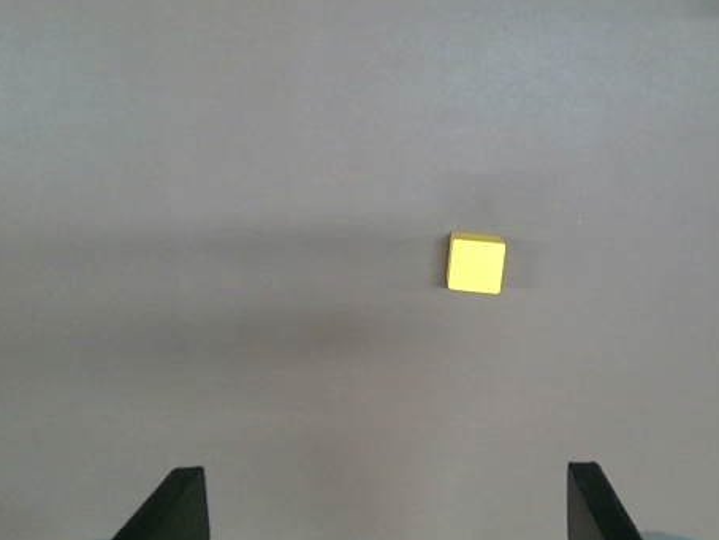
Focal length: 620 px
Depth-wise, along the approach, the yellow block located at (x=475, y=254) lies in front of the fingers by 41.7 cm.
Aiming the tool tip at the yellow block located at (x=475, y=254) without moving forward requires 5.9 cm right and 1.0 cm up.
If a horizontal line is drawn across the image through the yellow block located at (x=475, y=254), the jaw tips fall below it.
